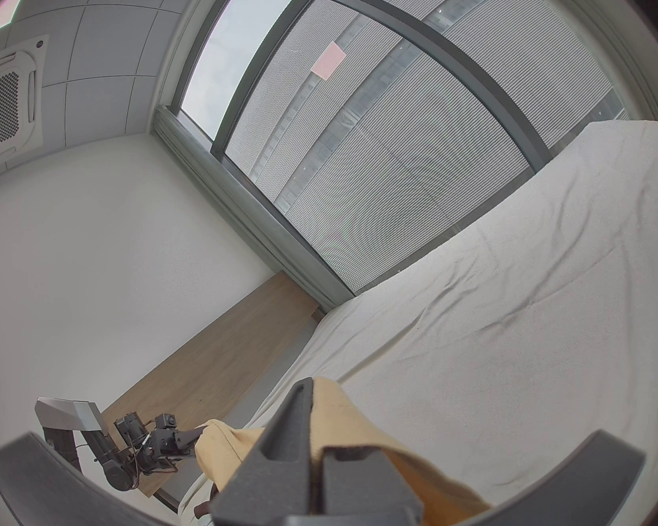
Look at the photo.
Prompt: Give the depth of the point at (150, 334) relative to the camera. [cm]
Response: I'd estimate 78 cm.

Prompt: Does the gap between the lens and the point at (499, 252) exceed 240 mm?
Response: Yes

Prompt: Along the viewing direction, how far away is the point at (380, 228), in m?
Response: I'd estimate 1.23 m.

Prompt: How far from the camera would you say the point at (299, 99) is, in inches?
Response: I'd estimate 43 in.

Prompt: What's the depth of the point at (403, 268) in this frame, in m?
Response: I'd say 1.25 m.

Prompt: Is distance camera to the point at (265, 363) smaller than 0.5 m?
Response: No

